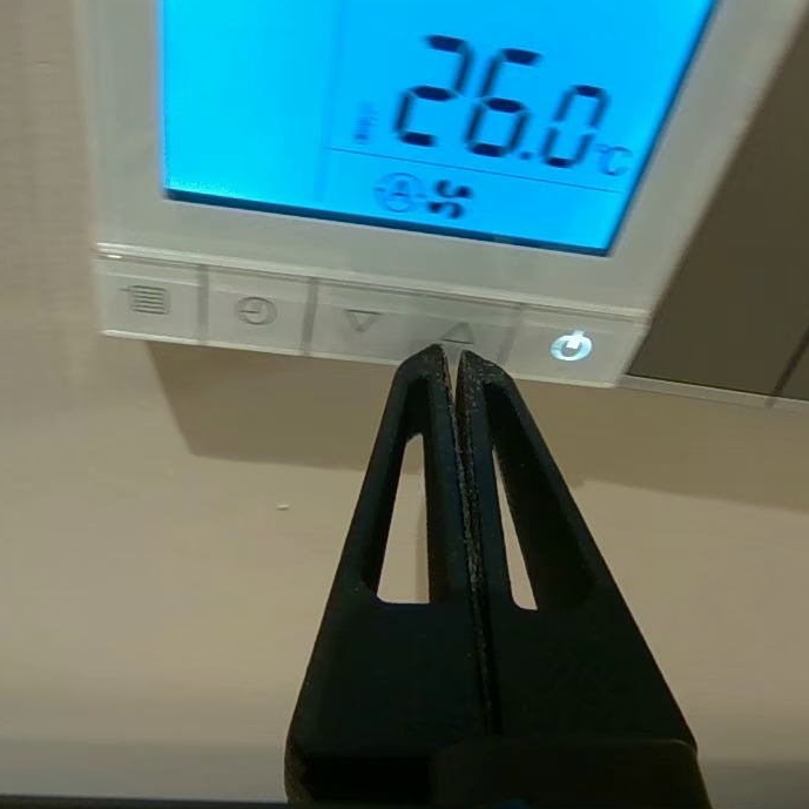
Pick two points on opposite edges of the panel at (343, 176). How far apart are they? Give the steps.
Actual span ≈ 8.4 cm
Opposite edges: (98, 176), (720, 176)
Span in the image = 720 - 98 = 622 px
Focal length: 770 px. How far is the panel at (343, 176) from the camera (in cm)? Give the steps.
Depth = focal length * actual span / span in the image = 770 * 8.4 / 622 = 10.4 cm
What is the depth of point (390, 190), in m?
0.104
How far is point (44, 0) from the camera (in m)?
0.101
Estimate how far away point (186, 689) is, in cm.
23.2
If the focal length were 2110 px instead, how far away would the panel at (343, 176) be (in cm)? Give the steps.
Depth = focal length * actual span / span in the image = 2110 * 8.4 / 622 = 28.5 cm
